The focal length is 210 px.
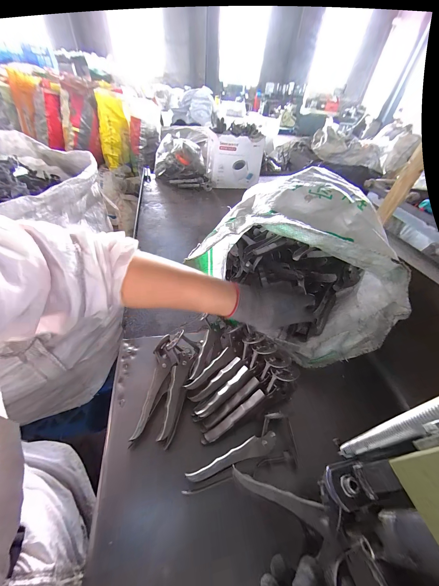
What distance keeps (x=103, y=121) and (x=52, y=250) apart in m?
1.521

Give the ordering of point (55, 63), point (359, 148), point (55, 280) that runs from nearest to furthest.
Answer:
point (55, 280)
point (55, 63)
point (359, 148)

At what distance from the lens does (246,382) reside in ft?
1.175

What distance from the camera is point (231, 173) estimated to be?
1.146 m

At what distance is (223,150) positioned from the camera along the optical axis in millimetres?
1022

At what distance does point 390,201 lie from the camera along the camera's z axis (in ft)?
2.806

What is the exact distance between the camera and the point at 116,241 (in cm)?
25.4

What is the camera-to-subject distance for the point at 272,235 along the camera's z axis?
21.82 inches

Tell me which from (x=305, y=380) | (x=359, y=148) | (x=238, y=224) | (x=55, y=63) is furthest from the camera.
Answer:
(x=359, y=148)

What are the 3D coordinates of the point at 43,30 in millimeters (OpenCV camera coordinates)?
(-836, -1243, 1006)

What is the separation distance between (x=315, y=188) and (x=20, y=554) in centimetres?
60.3

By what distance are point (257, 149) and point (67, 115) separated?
1.098 meters

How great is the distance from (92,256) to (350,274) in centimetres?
52.1

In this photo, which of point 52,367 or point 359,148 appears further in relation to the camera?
point 359,148

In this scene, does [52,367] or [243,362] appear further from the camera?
[52,367]

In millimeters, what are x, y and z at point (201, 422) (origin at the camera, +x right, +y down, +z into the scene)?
(-28, 203, 331)

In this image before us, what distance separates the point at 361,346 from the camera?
35.4cm

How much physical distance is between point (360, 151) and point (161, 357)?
2.485m

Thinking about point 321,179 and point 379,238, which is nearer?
point 379,238

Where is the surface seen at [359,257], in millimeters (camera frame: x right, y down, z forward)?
(199, -50, 302)

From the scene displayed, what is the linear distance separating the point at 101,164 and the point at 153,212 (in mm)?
1041

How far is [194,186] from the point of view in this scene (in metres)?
1.111

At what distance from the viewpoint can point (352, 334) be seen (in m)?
0.368
